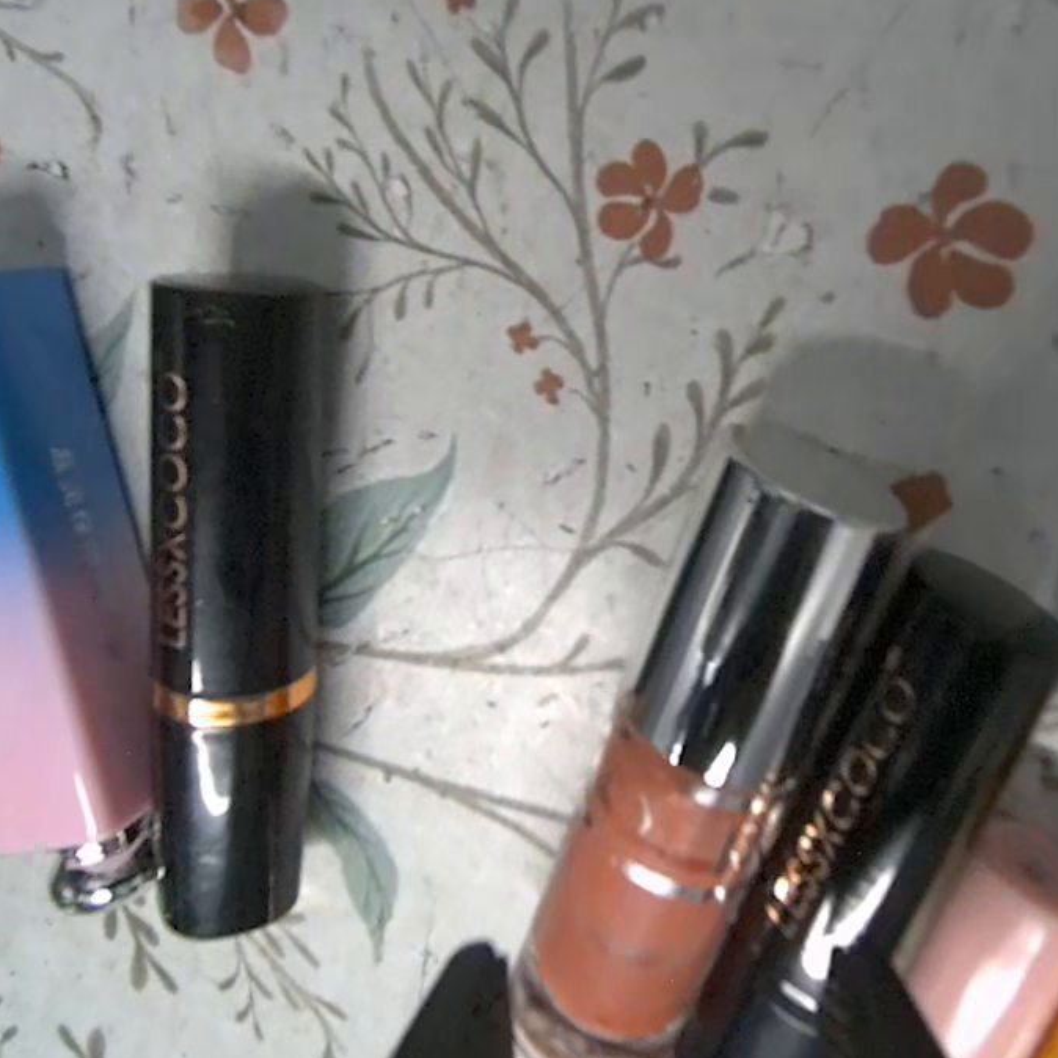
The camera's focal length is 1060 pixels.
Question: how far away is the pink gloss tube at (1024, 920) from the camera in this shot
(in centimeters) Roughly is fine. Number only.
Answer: 12

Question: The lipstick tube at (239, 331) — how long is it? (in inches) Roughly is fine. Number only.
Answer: 3

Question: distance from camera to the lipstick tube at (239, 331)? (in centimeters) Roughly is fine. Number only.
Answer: 12

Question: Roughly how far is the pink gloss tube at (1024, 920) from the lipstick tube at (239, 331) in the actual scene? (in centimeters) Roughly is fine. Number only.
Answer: 11

